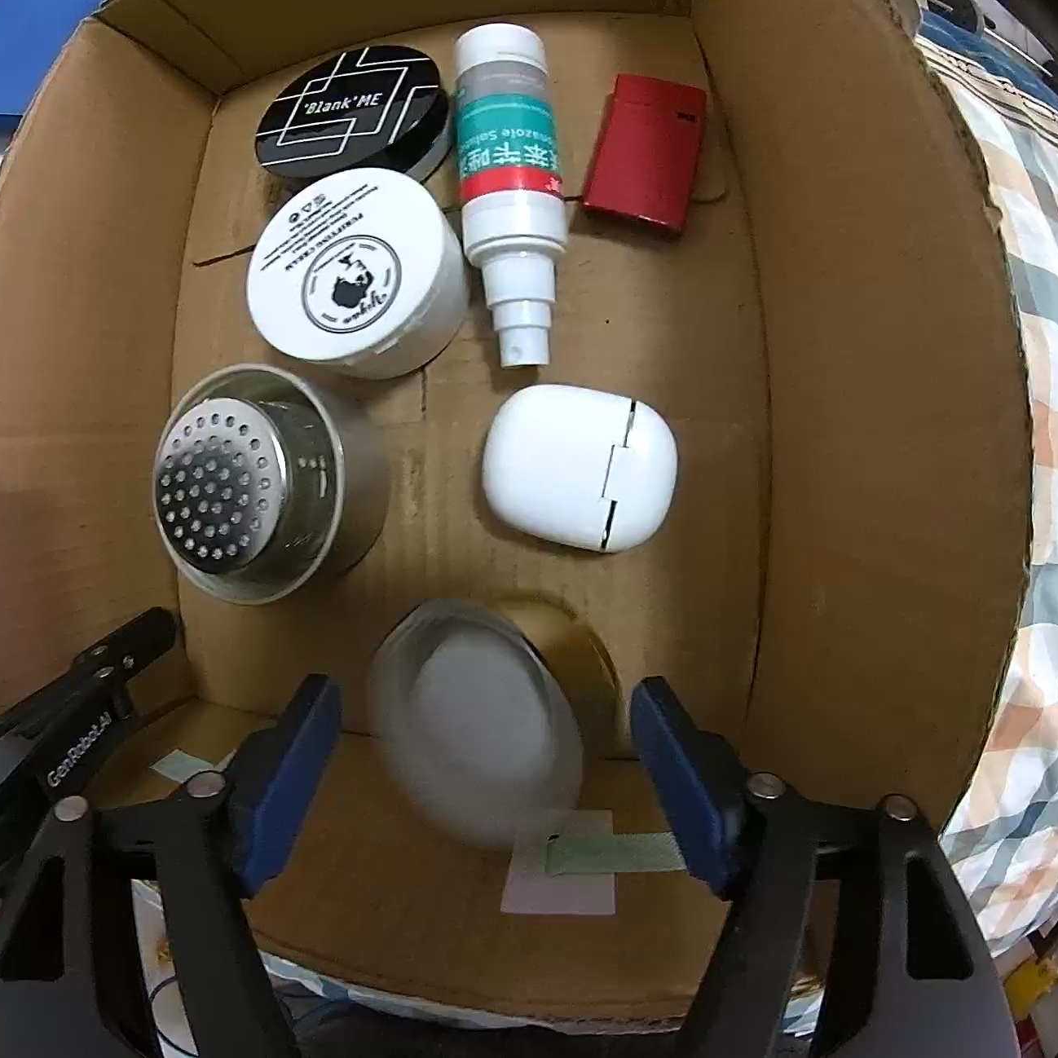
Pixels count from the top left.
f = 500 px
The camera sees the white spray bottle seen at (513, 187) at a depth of 12.2 cm.
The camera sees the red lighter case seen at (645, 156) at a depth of 12.4 cm.
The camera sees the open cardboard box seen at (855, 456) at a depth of 9.2 cm.
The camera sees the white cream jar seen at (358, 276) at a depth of 13.0 cm.
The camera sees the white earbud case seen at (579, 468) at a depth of 13.6 cm.
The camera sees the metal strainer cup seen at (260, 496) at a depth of 12.0 cm.
